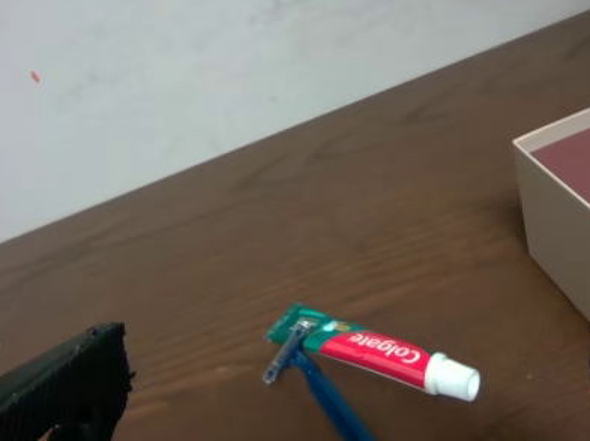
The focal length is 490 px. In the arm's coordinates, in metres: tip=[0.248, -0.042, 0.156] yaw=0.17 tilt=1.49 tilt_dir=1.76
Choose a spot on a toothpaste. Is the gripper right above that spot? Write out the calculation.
Toothpaste: pixel (338, 341)
Where the gripper would land: below the image
Gap right in the image ≈ -0.049 m
Gap up in the image ≈ 0.135 m
Image right, in the arm's axes = (cos(yaw), sin(yaw)) = (cos(0.17), sin(0.17)) = (0.986, 0.169)
Image up, in the arm's axes = (-sin(yaw), cos(yaw)) = (-0.169, 0.986)
Move = gap right · image right + gap up · image up = -0.049 · (0.986, 0.169) + 0.135 · (-0.169, 0.986) = (-0.071, 0.125) m
New position = tip + move = (0.248, -0.042) + (-0.071, 0.125) = (0.177, 0.083) m
Length of the move = √((-0.071)² + 0.125²) = 0.144 m
Lined up (within 0.02 m)? 0.144 ≥ 0.02, so no
